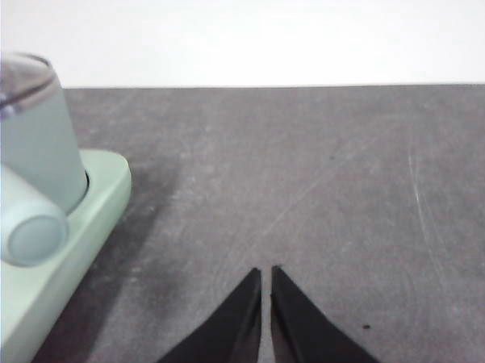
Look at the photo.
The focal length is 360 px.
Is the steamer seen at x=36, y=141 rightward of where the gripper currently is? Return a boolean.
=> False
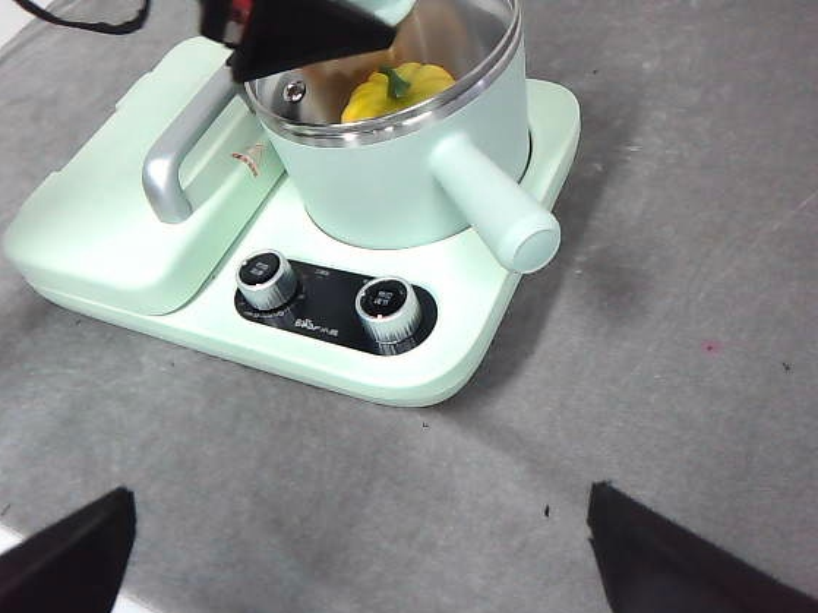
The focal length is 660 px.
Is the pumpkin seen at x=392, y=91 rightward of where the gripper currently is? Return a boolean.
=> True
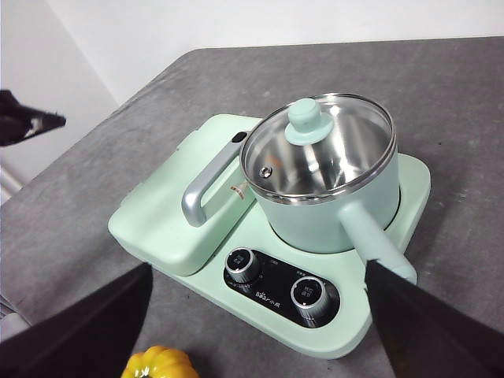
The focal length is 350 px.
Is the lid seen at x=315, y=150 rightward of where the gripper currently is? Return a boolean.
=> True
